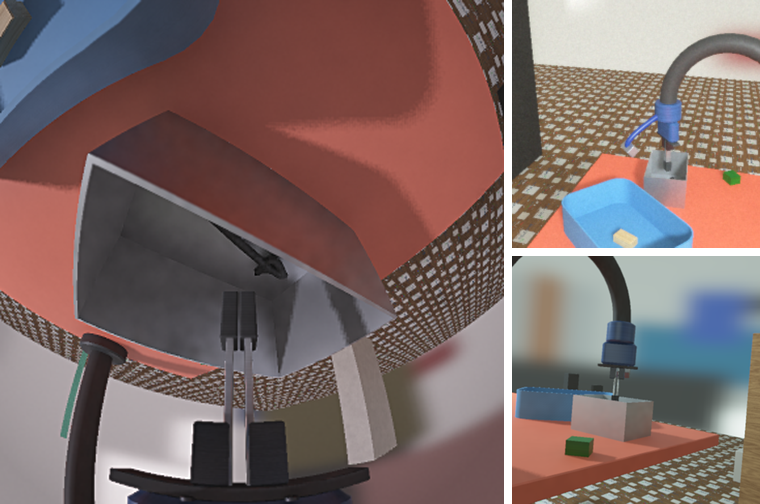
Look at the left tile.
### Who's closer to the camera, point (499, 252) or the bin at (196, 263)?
The bin at (196, 263).

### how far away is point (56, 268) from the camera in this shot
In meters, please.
0.19 meters.

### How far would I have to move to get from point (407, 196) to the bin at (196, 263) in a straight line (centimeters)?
18 centimeters.

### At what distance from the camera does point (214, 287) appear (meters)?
0.19 meters.

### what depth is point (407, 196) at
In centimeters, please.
15 centimeters.

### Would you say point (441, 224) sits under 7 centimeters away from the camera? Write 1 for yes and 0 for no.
0

